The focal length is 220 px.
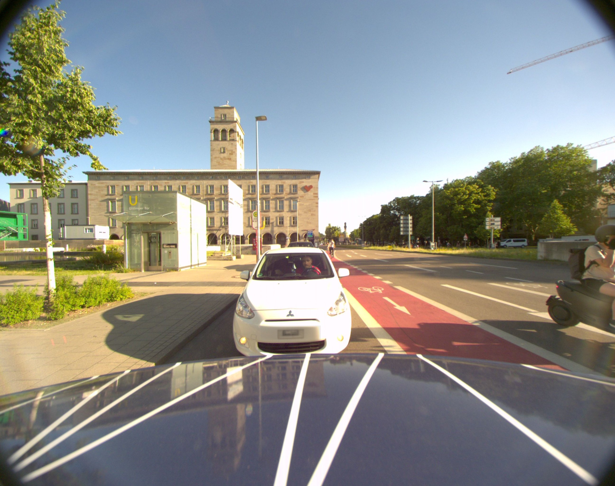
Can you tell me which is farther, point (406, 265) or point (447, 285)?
point (406, 265)

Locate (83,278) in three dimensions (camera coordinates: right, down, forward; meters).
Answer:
(-10.40, 1.50, 9.99)

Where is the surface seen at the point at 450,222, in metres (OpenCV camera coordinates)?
(37.77, -6.01, 57.54)

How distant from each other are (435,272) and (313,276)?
349 inches

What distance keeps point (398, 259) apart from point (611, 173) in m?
69.9

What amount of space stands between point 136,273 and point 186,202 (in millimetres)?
4528

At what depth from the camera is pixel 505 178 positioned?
2378 inches

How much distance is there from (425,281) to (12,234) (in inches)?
3067

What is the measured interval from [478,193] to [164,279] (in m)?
65.8

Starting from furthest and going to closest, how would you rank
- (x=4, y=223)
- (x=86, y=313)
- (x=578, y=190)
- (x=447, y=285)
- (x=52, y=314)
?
1. (x=578, y=190)
2. (x=4, y=223)
3. (x=447, y=285)
4. (x=86, y=313)
5. (x=52, y=314)

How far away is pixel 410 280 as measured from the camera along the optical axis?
8.91 m

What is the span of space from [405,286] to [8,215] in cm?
7723

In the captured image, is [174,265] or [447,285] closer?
[447,285]

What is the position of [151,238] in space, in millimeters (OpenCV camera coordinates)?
(-8880, -382, 12195)

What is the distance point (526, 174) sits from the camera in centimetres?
5663

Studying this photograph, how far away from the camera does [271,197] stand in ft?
182

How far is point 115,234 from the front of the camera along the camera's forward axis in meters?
58.6

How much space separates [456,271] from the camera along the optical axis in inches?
428

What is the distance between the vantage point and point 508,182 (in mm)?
58544

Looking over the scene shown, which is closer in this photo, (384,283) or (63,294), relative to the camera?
(63,294)

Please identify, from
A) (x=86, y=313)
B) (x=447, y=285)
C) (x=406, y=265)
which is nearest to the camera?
(x=86, y=313)

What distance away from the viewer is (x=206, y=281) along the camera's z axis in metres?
9.11

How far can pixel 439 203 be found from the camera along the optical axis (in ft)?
175
